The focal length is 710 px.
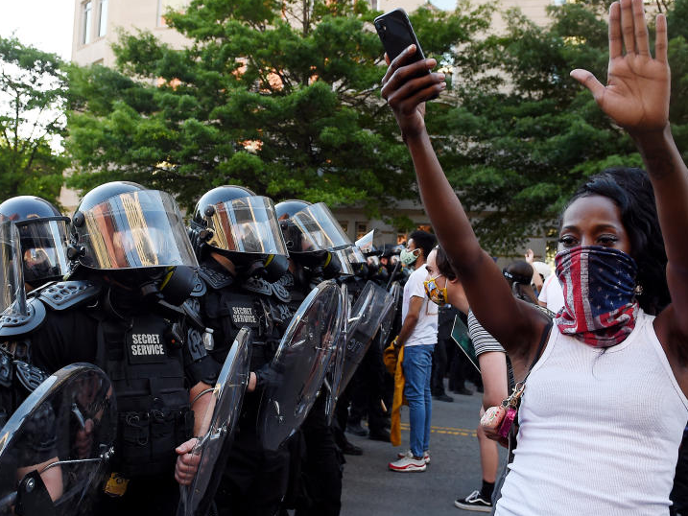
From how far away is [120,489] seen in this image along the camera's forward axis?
8.46ft

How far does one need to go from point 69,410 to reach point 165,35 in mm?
25574

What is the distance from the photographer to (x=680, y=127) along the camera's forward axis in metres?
14.5

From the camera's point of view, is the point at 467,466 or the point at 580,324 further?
the point at 467,466

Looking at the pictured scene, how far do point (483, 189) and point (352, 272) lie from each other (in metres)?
11.1

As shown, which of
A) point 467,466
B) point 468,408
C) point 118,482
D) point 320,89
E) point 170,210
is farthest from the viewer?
point 320,89

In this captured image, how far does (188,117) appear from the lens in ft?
55.4

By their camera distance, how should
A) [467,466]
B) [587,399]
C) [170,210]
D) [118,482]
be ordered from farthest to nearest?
[467,466], [170,210], [118,482], [587,399]

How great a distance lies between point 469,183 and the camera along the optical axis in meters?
16.6

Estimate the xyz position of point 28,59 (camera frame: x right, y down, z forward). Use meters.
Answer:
(-10.33, -6.48, 22.98)

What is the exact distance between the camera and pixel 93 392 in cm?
213

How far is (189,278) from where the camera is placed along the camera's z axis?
121 inches

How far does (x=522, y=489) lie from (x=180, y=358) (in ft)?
5.65

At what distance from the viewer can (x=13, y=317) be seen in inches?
100

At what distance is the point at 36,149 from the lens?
930 inches

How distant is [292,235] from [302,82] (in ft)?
39.7

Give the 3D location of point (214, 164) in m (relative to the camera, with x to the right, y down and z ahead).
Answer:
(-3.13, -2.26, 17.05)

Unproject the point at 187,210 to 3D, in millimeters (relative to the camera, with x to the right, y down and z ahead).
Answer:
(-4130, -1252, 18558)

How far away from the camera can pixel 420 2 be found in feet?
76.0

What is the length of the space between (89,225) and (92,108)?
17138 mm

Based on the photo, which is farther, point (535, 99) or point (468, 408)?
point (535, 99)

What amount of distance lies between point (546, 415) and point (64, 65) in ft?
69.7

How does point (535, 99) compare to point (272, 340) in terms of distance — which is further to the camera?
point (535, 99)
